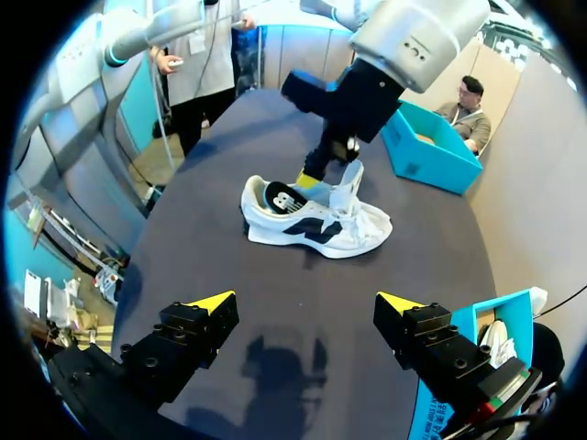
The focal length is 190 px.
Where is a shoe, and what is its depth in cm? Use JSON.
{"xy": [345, 228], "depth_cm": 33.3}
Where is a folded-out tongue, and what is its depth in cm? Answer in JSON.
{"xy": [343, 197], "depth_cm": 27.5}
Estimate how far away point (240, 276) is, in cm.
32.8
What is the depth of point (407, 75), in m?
0.116
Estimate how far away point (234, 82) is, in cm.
82.3
